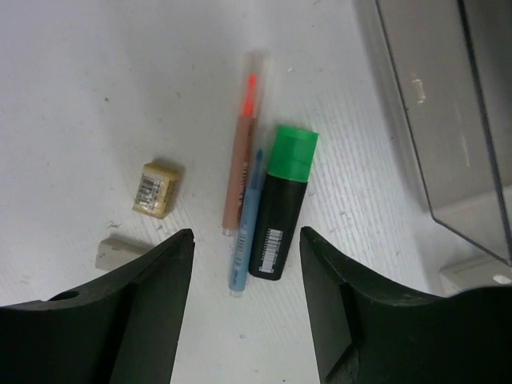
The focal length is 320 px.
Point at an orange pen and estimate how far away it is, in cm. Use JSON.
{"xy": [246, 123], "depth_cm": 20.1}
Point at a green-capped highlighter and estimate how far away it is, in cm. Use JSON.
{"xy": [294, 147], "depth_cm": 19.5}
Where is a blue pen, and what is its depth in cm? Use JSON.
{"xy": [253, 191], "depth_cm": 20.9}
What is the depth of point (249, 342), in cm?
24.4
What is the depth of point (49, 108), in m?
0.211
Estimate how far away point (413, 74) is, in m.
0.196
